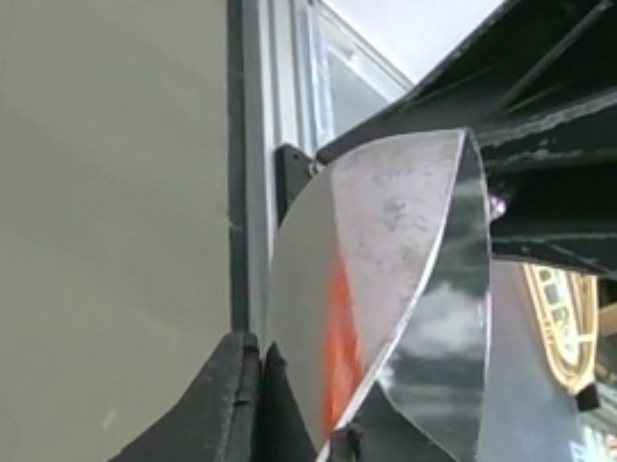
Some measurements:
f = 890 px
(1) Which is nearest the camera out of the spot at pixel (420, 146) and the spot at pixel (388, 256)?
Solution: spot at pixel (388, 256)
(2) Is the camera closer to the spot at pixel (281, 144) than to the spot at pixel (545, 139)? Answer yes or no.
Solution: no
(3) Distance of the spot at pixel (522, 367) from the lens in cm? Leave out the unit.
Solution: 89.0
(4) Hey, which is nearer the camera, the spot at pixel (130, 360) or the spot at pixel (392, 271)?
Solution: spot at pixel (392, 271)
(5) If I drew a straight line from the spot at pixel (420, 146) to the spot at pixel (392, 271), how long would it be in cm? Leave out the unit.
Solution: 3.5
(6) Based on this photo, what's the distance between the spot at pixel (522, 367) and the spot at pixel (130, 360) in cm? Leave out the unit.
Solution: 52.2
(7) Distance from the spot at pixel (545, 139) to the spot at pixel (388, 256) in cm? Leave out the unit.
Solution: 7.0
